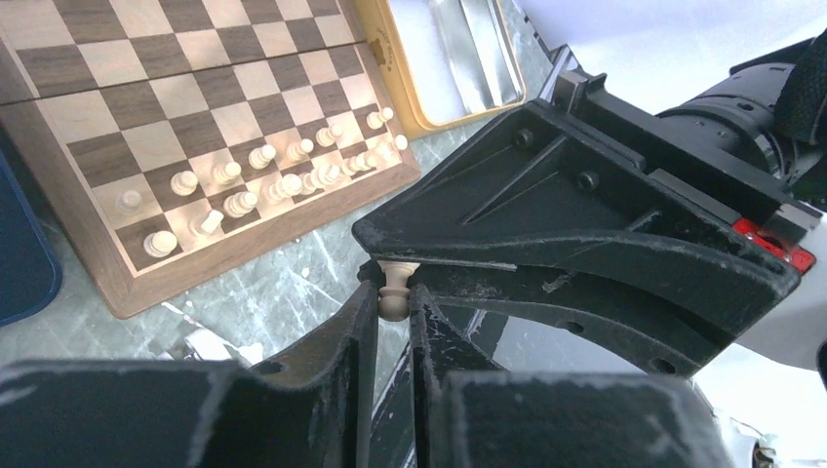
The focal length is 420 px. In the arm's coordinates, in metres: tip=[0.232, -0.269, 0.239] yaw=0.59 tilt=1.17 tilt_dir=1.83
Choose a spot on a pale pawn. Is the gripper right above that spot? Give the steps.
Pale pawn: at (262, 155)
Where the gripper would land: (223, 296)
Offset right in the picture ~ 0.007 m
Offset up in the picture ~ 0.104 m
Picture right, in the arm's axes = (cos(yaw), sin(yaw)) = (cos(0.59), sin(0.59)) = (0.831, 0.556)
Picture up, in the arm's axes = (-sin(yaw), cos(yaw)) = (-0.556, 0.831)
Move = offset right * picture right + offset up * picture up = 0.007 * (0.831, 0.556) + 0.104 * (-0.556, 0.831) = (-0.052, 0.090) m
New position = tip + move = (0.232, -0.269) + (-0.052, 0.090) = (0.180, -0.179) m
Length of the move = sqrt((-0.052)**2 + 0.090**2) = 0.104 m
Lined up (within 0.02 m)? 0.104 >= 0.02, so no
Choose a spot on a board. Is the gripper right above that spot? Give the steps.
Board: at (107, 136)
Where the gripper would land: (223, 296)
Offset right in the picture ~ -0.088 m
Offset up in the picture ~ 0.101 m
Picture right, in the arm's axes = (cos(yaw), sin(yaw)) = (cos(0.59), sin(0.59)) = (0.831, 0.556)
Picture up, in the arm's axes = (-sin(yaw), cos(yaw)) = (-0.556, 0.831)
Move = offset right * picture right + offset up * picture up = -0.088 * (0.831, 0.556) + 0.101 * (-0.556, 0.831) = (-0.129, 0.035) m
New position = tip + move = (0.232, -0.269) + (-0.129, 0.035) = (0.103, -0.234) m
Length of the move = sqrt((-0.129)**2 + 0.035**2) = 0.134 m
Lined up (within 0.02 m)? 0.134 >= 0.02, so no
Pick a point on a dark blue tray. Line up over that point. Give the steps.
Dark blue tray: at (29, 268)
Where the gripper would land: (223, 296)
Offset right in the picture ~ -0.115 m
Offset up in the picture ~ 0.012 m
Picture right, in the arm's axes = (cos(yaw), sin(yaw)) = (cos(0.59), sin(0.59)) = (0.831, 0.556)
Picture up, in the arm's axes = (-sin(yaw), cos(yaw)) = (-0.556, 0.831)
Move = offset right * picture right + offset up * picture up = -0.115 * (0.831, 0.556) + 0.012 * (-0.556, 0.831) = (-0.102, -0.054) m
New position = tip + move = (0.232, -0.269) + (-0.102, -0.054) = (0.130, -0.323) m
Length of the move = sqrt((-0.102)**2 + (-0.054)**2) = 0.115 m
Lined up before moving (within 0.02 m)? 0.115 >= 0.02, so no
